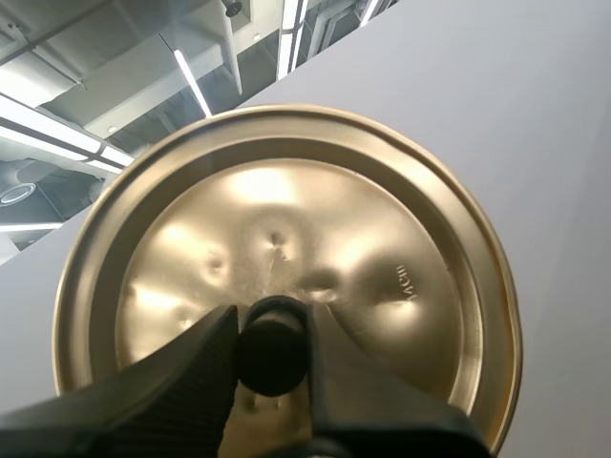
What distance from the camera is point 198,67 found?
2.04 m

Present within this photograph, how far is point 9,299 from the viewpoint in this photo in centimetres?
39.0

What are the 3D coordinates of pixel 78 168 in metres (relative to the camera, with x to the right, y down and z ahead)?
(-0.786, -0.189, 1.256)

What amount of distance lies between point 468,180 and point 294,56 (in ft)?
5.77

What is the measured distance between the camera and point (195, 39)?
6.210 ft

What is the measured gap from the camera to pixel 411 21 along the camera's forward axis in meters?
0.50

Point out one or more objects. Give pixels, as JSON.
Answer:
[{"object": "lid", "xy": [382, 239]}]

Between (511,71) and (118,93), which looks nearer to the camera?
(511,71)

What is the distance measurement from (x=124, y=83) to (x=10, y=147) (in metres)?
0.78

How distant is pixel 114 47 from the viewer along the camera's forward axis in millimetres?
1603

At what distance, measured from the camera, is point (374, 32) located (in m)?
0.49

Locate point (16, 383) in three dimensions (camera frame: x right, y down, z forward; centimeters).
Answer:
(-30.4, 16.5, 38.3)

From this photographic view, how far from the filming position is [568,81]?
507 mm

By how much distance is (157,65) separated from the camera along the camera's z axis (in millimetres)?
1806

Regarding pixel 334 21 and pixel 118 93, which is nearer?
pixel 118 93

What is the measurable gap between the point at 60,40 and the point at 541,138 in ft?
5.58

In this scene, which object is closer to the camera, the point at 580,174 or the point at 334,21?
the point at 580,174

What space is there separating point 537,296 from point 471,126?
25.2cm
